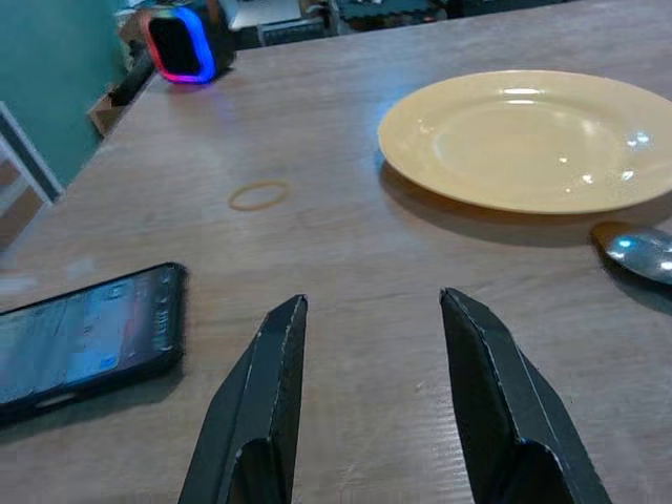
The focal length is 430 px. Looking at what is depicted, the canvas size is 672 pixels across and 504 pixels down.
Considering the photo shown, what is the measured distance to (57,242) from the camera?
310 millimetres

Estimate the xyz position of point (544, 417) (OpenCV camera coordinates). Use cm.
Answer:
(3.2, 2.7, 6.7)

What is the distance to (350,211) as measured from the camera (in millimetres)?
284

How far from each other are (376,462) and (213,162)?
11.30 inches

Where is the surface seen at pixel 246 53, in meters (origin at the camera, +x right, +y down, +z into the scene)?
(-0.130, -0.274, 0.597)

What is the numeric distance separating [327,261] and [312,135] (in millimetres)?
171

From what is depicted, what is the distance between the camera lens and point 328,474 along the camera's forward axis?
0.16 meters

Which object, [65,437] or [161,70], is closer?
[65,437]

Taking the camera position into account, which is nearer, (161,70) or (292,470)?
(292,470)

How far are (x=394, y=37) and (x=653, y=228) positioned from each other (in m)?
0.45

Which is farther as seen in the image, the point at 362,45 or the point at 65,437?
the point at 362,45

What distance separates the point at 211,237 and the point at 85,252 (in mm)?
92

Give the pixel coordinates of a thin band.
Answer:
(257, 194)

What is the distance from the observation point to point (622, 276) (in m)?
0.21

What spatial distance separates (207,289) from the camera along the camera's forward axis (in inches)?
9.67

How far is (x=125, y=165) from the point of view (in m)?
0.39

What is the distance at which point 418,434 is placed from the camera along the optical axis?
16.6 cm

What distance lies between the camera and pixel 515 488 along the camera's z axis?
71 mm

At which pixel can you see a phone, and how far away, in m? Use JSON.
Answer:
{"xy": [79, 335], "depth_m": 0.214}

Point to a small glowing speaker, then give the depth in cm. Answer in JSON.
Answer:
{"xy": [186, 43], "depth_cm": 50.3}
